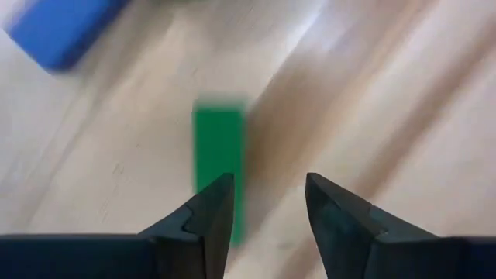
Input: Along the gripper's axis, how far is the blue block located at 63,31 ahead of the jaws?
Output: 2.2 centimetres.
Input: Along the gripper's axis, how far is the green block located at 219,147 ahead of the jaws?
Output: 1.6 centimetres.
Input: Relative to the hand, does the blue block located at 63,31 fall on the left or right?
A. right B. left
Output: B
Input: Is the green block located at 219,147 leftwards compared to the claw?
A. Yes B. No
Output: A
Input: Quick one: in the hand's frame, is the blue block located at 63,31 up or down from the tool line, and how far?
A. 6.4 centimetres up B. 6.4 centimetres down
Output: A
